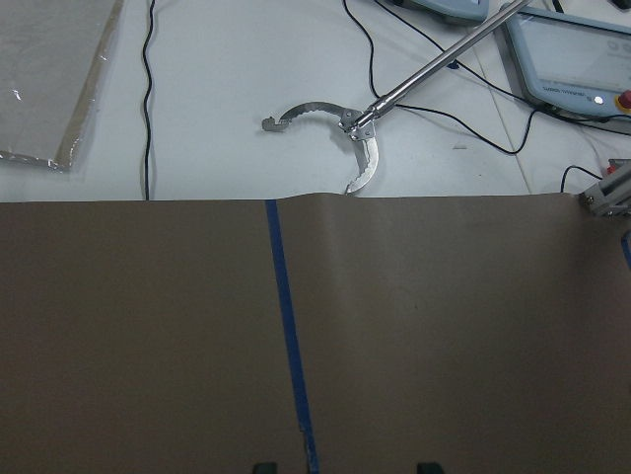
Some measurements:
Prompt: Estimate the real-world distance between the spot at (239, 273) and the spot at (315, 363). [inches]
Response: 4.0 inches.

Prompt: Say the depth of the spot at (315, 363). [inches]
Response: 15.0 inches.

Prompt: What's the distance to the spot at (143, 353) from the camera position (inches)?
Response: 13.8 inches.

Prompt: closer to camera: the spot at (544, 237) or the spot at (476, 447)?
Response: The spot at (476, 447).

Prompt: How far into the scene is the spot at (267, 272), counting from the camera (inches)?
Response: 15.9 inches.

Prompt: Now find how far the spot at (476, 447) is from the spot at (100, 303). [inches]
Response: 12.9 inches.

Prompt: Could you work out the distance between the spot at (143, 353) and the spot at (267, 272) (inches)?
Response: 4.7 inches.

